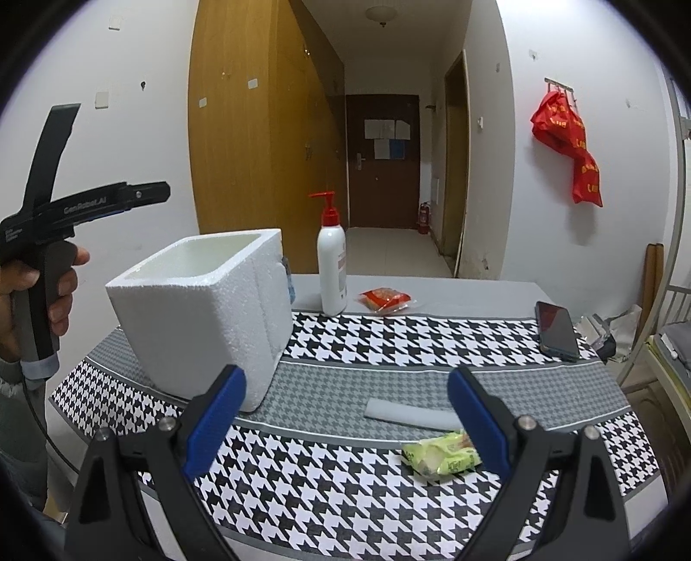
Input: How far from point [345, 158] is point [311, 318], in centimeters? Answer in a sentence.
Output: In the real scene, point [311, 318] and point [345, 158] are separated by 358.5 cm, point to point.
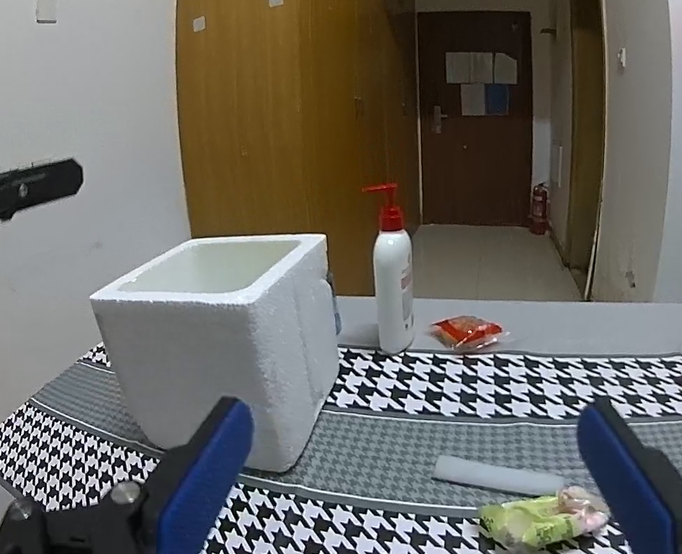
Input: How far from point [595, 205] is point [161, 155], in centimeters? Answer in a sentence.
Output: In the real scene, point [161, 155] and point [595, 205] are separated by 257.4 cm, point to point.
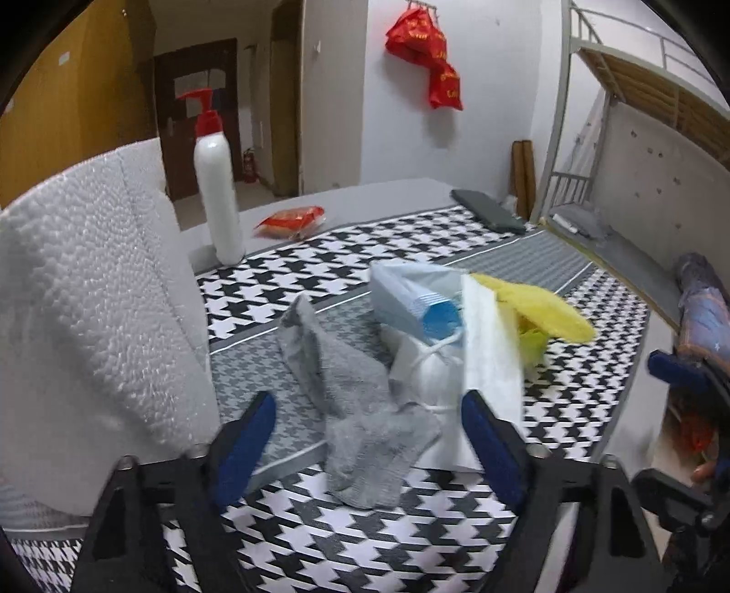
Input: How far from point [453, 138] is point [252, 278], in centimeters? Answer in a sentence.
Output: In the real scene, point [252, 278] and point [453, 138] are separated by 164.3 cm, point to point.
